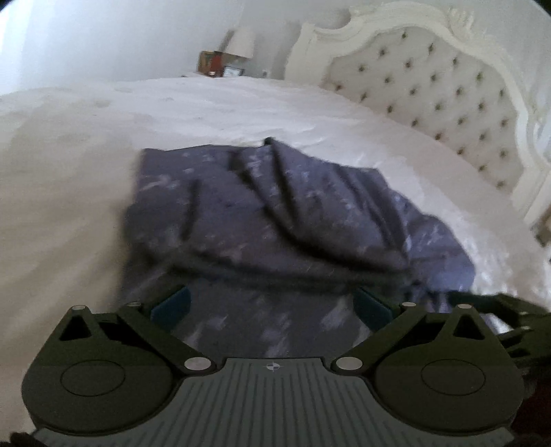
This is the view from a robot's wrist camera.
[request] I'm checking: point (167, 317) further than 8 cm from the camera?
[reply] Yes.
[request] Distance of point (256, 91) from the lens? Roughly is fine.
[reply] Approximately 82 cm.
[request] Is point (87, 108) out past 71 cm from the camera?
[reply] No.
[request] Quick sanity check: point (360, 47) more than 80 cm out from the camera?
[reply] Yes.
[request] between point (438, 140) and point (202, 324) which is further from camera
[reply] Point (438, 140).
